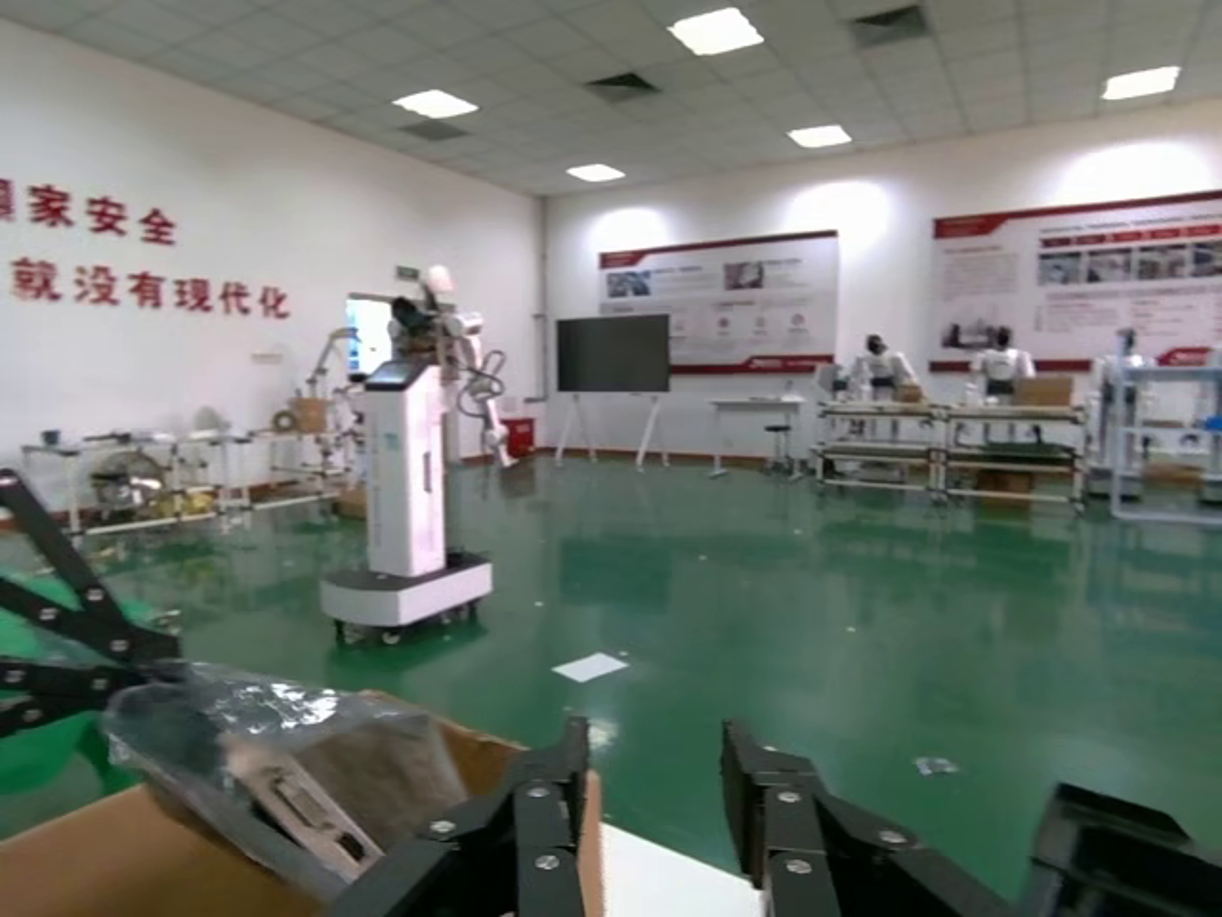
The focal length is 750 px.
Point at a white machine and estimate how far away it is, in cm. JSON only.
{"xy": [413, 581], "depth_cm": 314.3}
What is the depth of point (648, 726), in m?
2.416
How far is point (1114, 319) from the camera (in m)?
5.968
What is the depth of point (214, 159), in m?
5.709
